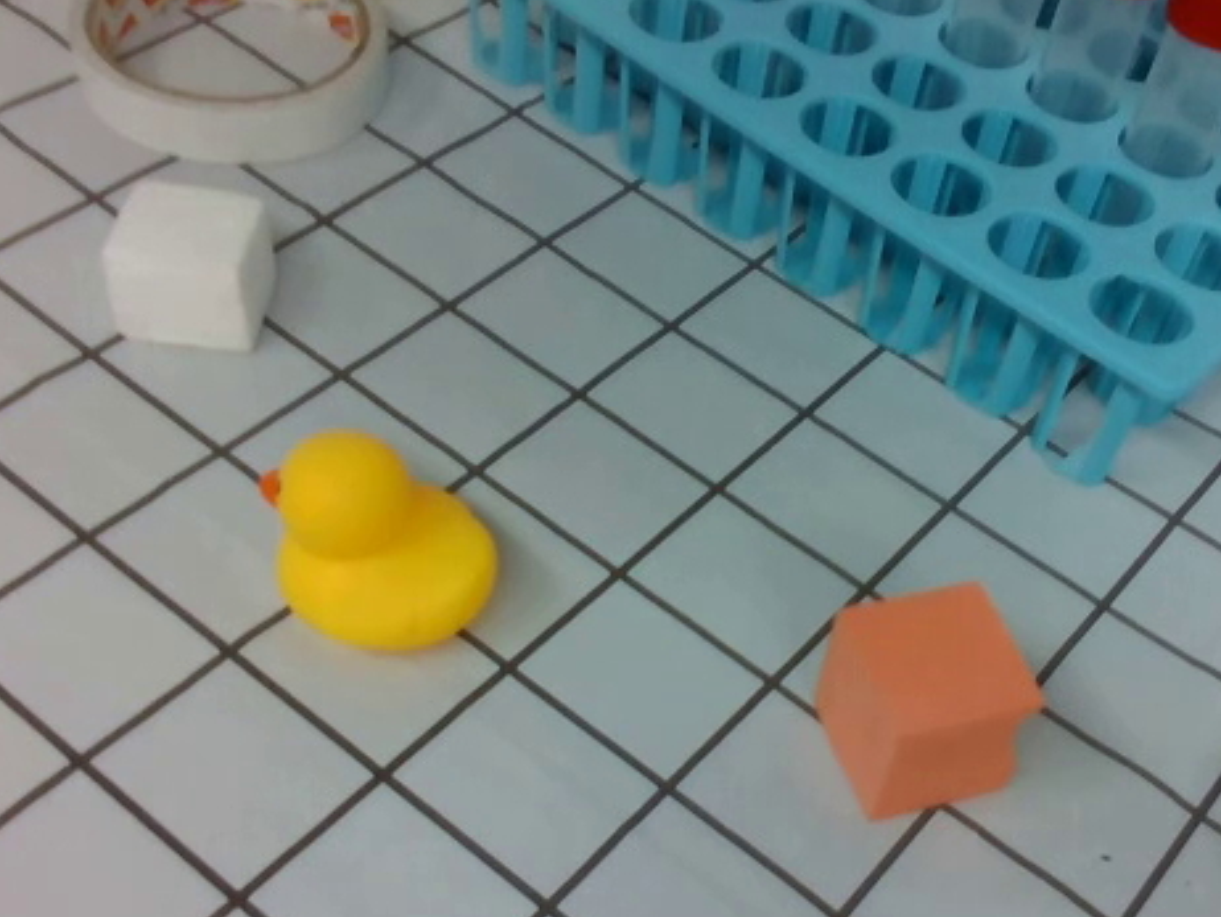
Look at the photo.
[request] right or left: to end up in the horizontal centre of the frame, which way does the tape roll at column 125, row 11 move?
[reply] right
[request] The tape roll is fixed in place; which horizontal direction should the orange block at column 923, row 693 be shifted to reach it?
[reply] left
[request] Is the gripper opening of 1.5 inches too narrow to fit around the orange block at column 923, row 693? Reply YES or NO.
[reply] YES
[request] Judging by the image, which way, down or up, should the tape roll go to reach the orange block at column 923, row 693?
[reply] down
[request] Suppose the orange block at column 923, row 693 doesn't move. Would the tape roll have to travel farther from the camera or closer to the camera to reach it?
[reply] closer
